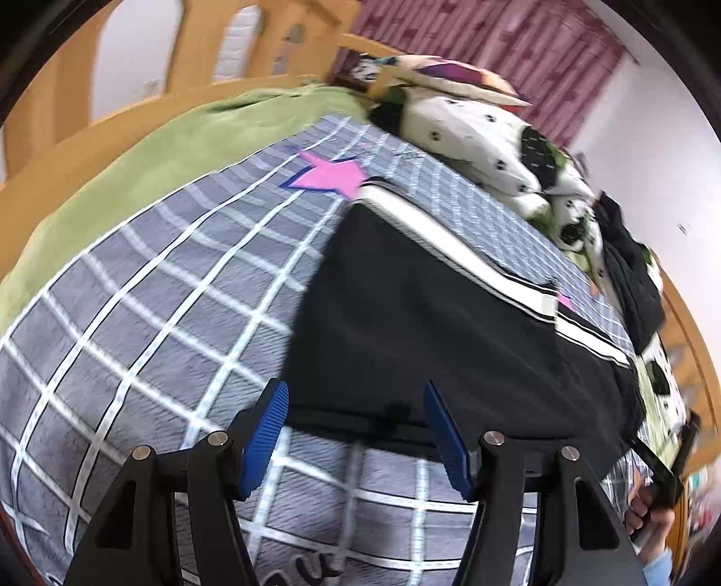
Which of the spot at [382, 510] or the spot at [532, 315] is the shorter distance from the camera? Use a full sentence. Of the spot at [382, 510] and the spot at [532, 315], the camera is closer to the spot at [382, 510].
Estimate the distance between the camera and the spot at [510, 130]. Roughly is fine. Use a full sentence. Seen from the camera, the spot at [510, 130] lies at a depth of 491 millimeters.
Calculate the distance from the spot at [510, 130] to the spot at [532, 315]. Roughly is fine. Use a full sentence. The spot at [532, 315] lies at a distance from the spot at [510, 130] of about 526 millimeters.
